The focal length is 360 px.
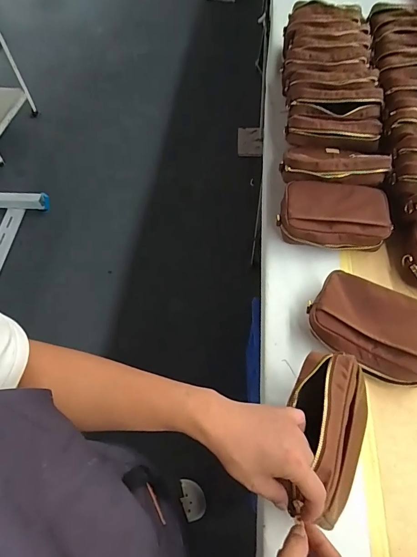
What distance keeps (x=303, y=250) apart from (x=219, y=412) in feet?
1.33

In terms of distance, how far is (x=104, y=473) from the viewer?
28.3 cm

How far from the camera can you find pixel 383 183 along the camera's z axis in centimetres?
66.8

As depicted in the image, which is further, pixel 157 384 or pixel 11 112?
pixel 11 112

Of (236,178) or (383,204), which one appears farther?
(236,178)

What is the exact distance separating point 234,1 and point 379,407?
2632 millimetres

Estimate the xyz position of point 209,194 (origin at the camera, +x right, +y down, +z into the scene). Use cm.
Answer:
(0.6, -40.8, 175.2)

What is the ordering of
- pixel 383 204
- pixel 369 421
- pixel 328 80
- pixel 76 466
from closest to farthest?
pixel 76 466 < pixel 369 421 < pixel 383 204 < pixel 328 80

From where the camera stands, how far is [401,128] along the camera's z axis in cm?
68.1

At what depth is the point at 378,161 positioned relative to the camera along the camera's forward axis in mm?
639

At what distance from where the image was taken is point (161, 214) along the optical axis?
1.71 meters

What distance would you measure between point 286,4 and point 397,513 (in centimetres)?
145.3

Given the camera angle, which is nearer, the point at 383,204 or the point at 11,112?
the point at 383,204

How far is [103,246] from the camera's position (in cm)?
176.6

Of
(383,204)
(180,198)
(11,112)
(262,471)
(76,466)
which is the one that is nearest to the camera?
(76,466)

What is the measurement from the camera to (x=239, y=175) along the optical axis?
1.75 meters

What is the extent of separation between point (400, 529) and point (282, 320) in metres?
0.31

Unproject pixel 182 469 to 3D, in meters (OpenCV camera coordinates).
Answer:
(-0.082, 0.596, 1.123)

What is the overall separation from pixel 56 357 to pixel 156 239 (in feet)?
4.66

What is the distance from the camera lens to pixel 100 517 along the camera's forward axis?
0.841ft

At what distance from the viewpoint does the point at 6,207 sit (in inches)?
65.72

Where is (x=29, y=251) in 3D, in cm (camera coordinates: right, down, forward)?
(-85.0, -12.7, 170.6)

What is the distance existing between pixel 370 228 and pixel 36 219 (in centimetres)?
151.1
